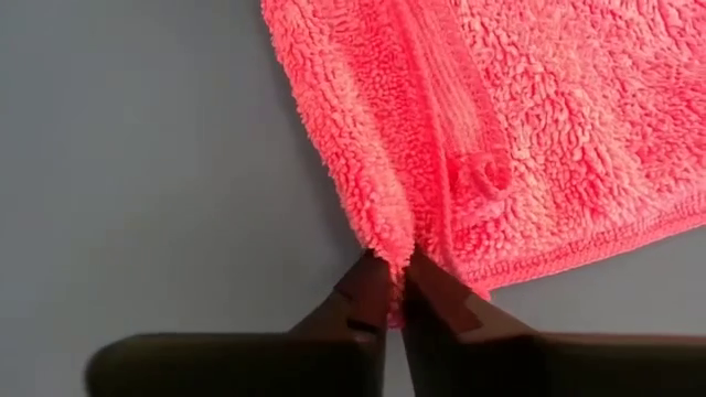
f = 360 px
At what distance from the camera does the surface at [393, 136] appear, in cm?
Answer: 11.0 cm
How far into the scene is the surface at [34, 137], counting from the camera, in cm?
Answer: 10.1 cm
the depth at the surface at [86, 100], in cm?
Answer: 10.3 cm
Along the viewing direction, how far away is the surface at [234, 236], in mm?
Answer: 104 mm
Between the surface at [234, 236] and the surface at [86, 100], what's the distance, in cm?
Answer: 5.8 cm
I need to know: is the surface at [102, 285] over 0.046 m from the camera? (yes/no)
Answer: yes
